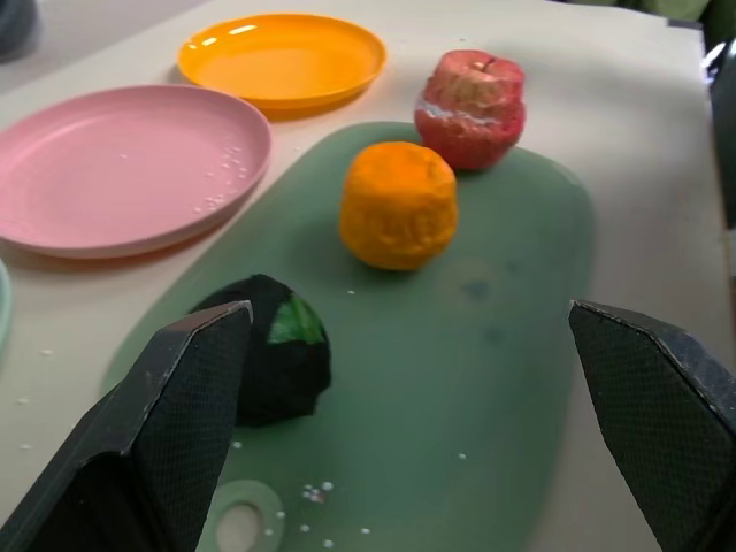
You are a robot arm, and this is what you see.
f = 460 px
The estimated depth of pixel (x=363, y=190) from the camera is 229 mm.
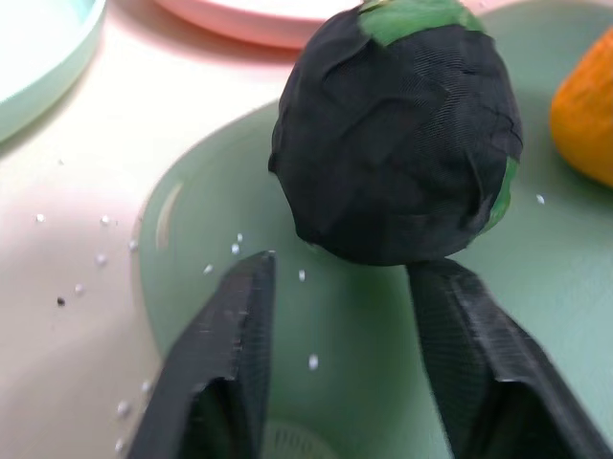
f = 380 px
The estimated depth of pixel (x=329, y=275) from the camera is 108 mm.
